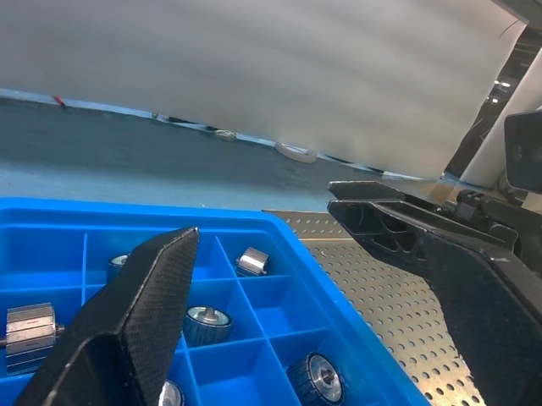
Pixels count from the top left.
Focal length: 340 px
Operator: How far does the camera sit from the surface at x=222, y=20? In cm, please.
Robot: 55.5cm
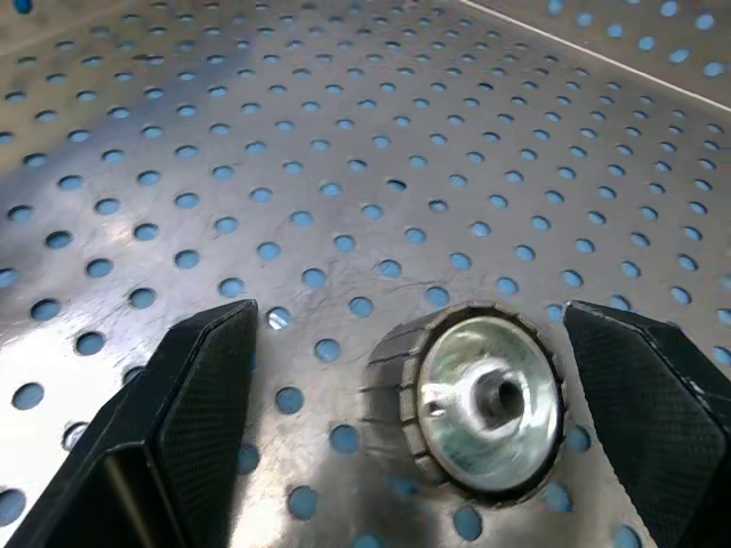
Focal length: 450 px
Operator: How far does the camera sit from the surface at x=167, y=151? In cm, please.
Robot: 13.5cm
